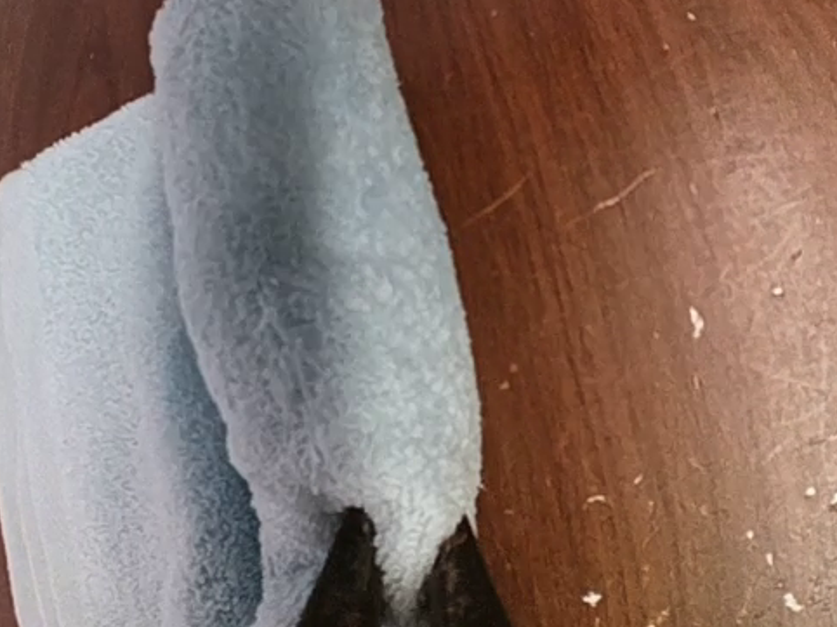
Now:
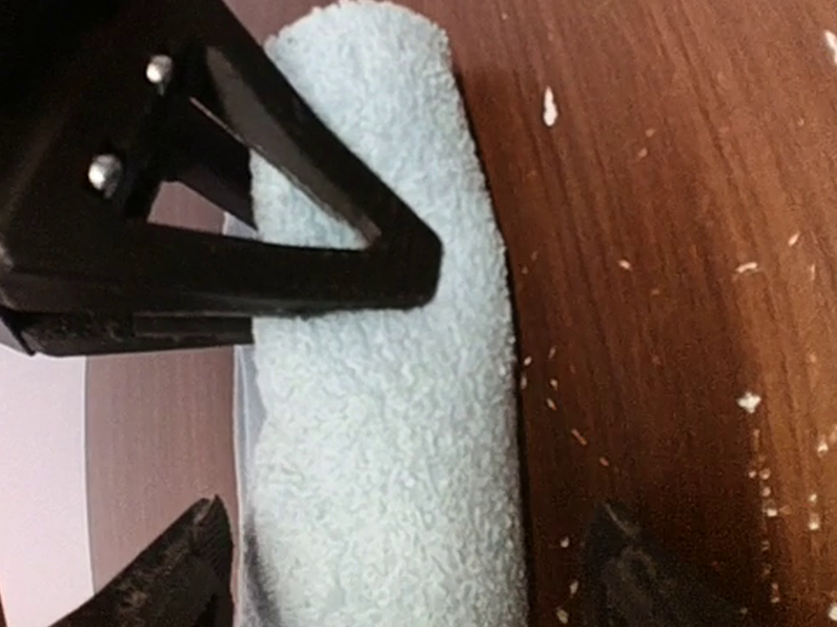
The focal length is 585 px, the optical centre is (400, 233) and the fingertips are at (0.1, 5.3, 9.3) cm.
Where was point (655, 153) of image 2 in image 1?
[517, 388]
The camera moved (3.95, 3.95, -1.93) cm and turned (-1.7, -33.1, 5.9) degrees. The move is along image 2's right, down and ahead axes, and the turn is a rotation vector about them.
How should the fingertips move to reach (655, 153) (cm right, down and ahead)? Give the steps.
In image 1: (517, 388)
Lens distortion: noticeable, but triangulation still works here
With the camera's turn undone = (517, 388) rotated by (1.7, 33.1, -5.9) degrees = (993, 385)
Parallax in x = 993 − 655 = 338 px
Pixels from centre = 993 − 400 = 593 px
Depth = (focal length × move right − pixels from centre × move ahead) / parallax = (585 × 3.95 − 593 × (-1.93)) / 338 = (2310.75 − (-1144.49)) / 338 = 3455.24 / 338 = 10.2 cm
Right of the camera ≈ 4.8 cm
Down from the camera ≈ -1.5 cm
From the fingertips = (right, down, depth) − fingertips = (4.8, -1.5, 10.2) − (0.1, 5.3, 9.3) = (4.7, -6.8, 0.9) cm
Between the fingers? no
